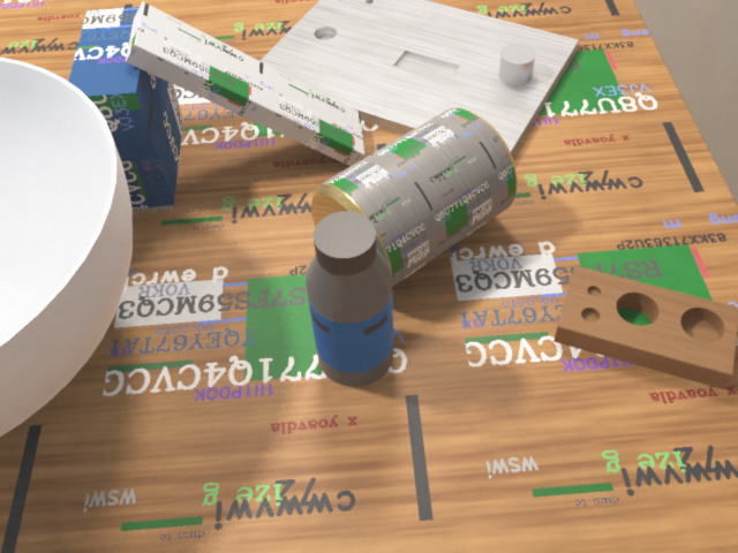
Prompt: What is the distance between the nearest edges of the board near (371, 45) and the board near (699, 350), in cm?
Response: 10.6 cm

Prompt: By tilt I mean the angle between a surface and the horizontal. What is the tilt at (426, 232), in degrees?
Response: 68°

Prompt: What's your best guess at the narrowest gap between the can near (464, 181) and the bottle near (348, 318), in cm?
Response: 1.0 cm

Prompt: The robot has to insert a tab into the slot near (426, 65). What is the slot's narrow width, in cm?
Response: 2.2 cm

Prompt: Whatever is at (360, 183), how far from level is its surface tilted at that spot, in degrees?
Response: 4°

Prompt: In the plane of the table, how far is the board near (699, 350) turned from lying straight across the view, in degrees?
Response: 21°

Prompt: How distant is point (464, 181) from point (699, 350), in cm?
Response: 16.1 cm

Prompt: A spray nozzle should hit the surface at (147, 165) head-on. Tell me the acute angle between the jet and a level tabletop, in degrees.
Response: 0°

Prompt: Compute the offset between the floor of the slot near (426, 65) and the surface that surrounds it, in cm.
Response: 0.3 cm

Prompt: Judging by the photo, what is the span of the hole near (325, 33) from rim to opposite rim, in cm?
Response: 1.9 cm

